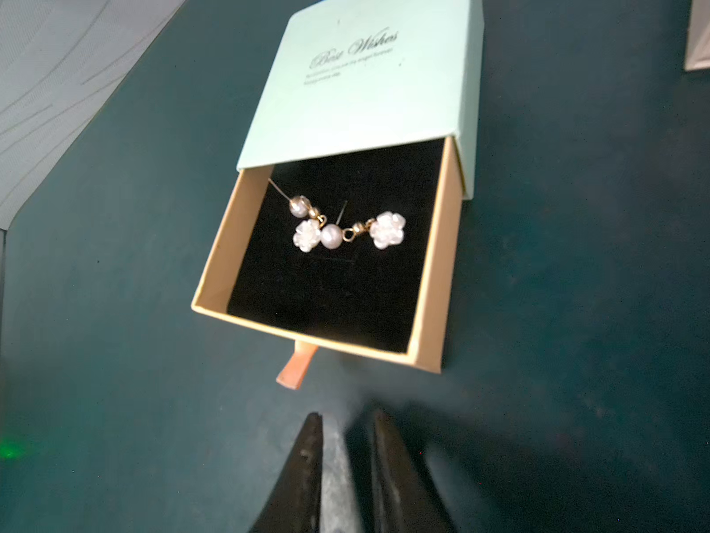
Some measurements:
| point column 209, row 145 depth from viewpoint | 0.22 m |
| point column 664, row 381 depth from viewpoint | 0.08 m |
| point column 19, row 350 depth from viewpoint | 0.23 m |
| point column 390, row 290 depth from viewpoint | 0.11 m |
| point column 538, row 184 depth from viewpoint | 0.11 m |
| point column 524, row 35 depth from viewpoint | 0.14 m |
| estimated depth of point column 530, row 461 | 0.09 m |
